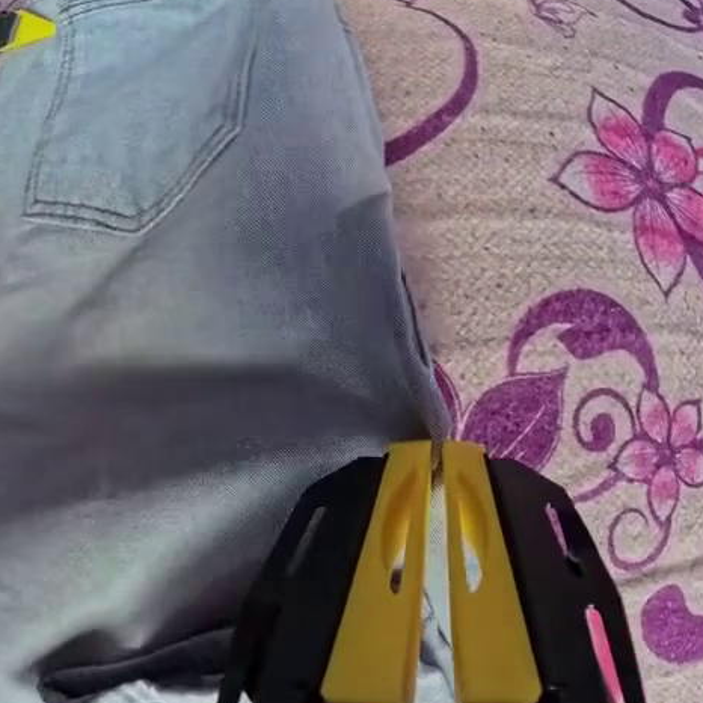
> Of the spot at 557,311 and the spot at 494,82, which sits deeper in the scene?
the spot at 494,82
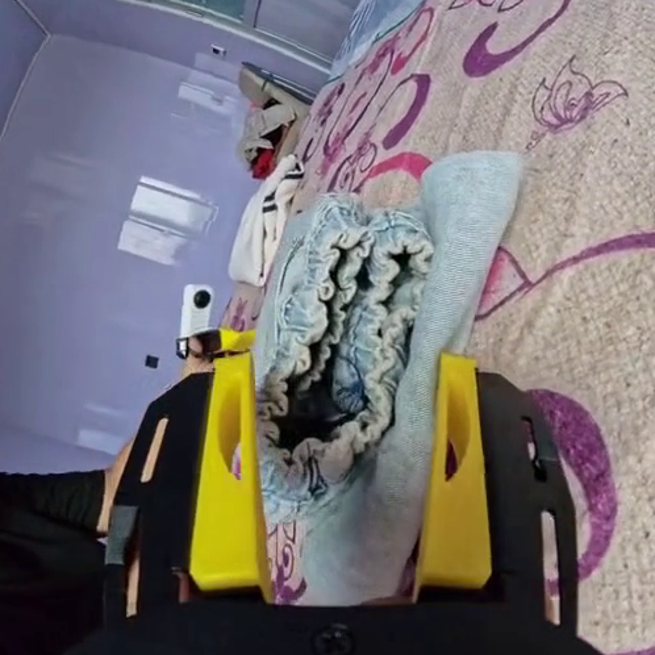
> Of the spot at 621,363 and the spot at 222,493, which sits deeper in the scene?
the spot at 621,363
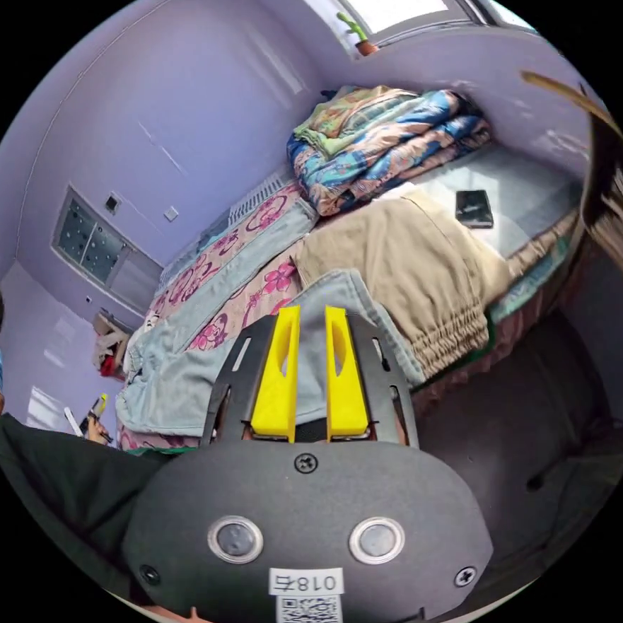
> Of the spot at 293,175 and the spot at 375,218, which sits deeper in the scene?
the spot at 293,175
